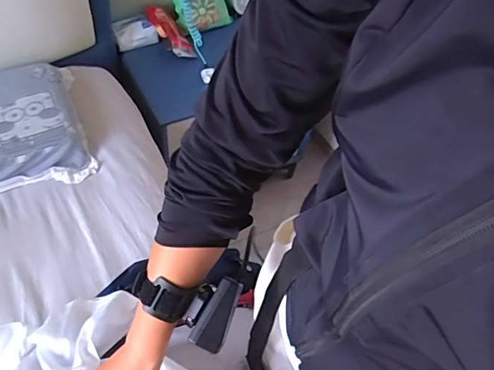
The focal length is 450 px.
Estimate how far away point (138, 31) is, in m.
1.32
